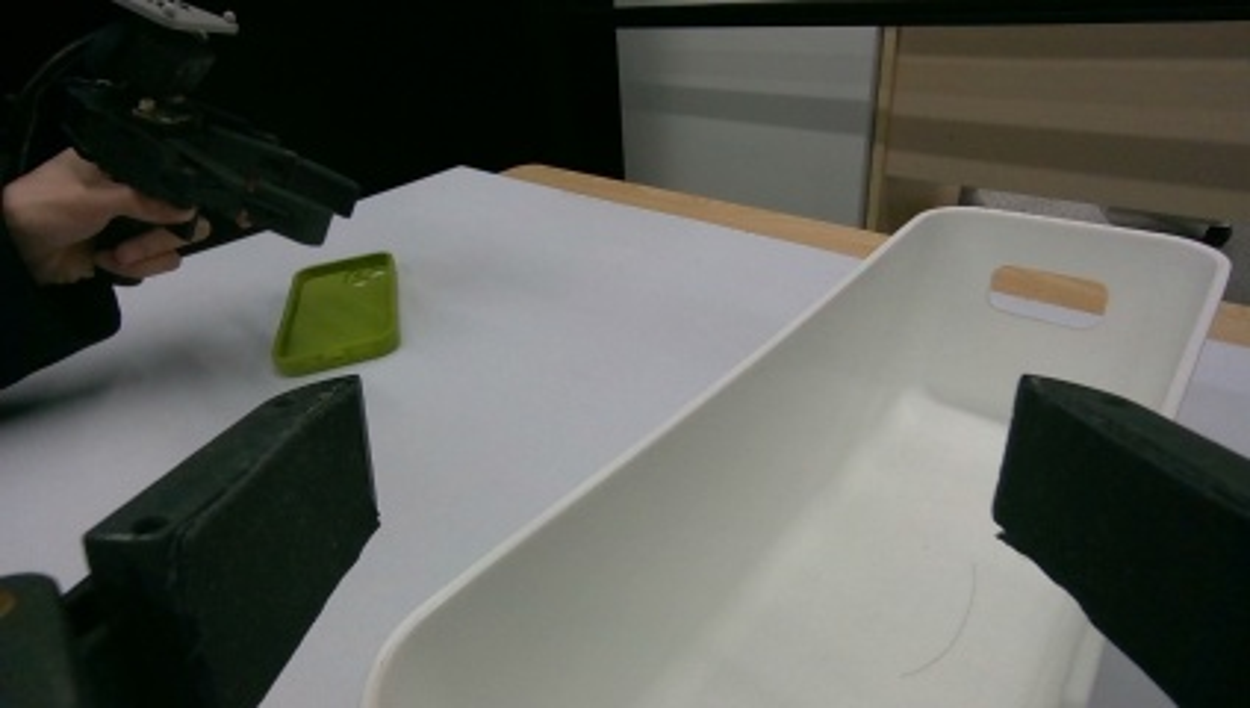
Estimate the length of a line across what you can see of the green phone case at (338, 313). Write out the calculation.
Physical size ≈ 7.9 cm
Endpoints: (281, 325), (396, 302)
Size in pixels = sqrt((396 - 281)^2 + (325 - 302)^2) = 117 px
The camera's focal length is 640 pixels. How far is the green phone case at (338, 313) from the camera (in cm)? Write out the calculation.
Depth = focal length * physical size / size in pixels = 640 * 7.9 / 117 = 43.2 cm
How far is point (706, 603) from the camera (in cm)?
20.7
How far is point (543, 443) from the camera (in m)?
0.309
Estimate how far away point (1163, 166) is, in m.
1.123
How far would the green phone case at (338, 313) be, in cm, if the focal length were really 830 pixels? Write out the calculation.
Depth = focal length * physical size / size in pixels = 830 * 7.9 / 117 = 56.0 cm
